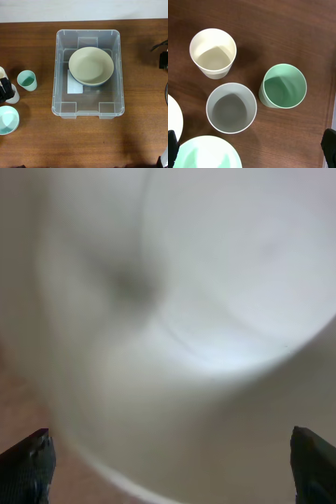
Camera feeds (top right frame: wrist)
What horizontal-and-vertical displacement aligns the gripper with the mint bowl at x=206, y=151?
left: 0.083 metres / down: 0.164 metres
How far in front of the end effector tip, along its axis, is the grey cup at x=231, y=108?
~0.185 metres
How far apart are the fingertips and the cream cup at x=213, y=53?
~0.259 metres
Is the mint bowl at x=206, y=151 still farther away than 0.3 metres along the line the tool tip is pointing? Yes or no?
no
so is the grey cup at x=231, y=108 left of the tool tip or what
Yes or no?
yes
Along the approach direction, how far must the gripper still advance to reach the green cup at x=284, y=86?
~0.219 metres
